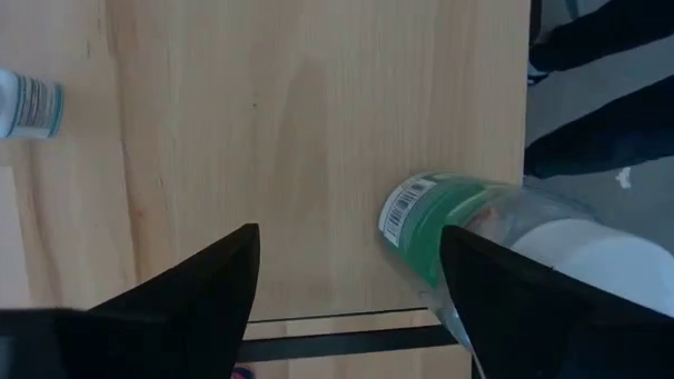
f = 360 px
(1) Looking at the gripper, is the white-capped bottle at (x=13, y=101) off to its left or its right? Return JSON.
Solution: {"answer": "left"}
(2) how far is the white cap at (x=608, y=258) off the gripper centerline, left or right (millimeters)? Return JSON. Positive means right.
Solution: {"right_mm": 69}
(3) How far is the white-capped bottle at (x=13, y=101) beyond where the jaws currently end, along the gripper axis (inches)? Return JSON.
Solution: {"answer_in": 6.4}
